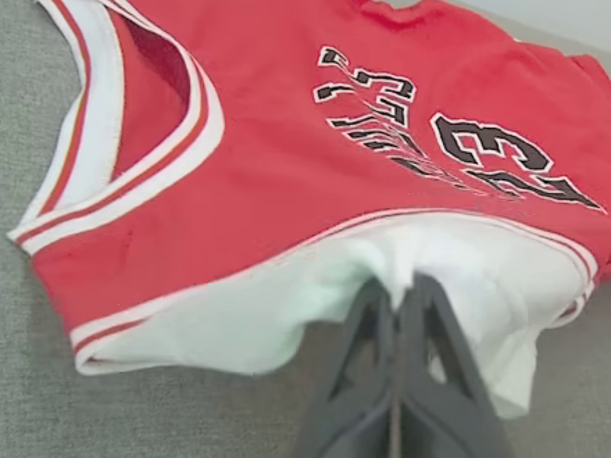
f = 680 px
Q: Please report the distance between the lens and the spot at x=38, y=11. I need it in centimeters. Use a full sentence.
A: From where the picture was taken, the spot at x=38, y=11 is about 34.0 cm away.
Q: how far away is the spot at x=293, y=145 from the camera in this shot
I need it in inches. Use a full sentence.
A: The spot at x=293, y=145 appears at a camera distance of 12.4 in.
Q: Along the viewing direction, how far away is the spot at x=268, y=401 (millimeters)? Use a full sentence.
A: The z-distance from the camera to the spot at x=268, y=401 is 253 mm.
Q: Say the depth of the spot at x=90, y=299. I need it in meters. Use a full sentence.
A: The spot at x=90, y=299 is at a depth of 0.231 m.
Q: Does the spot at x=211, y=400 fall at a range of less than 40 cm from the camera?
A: yes
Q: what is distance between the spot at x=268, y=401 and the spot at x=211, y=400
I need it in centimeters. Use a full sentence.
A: Measured point to point, the spot at x=268, y=401 and the spot at x=211, y=400 are 2.1 cm apart.
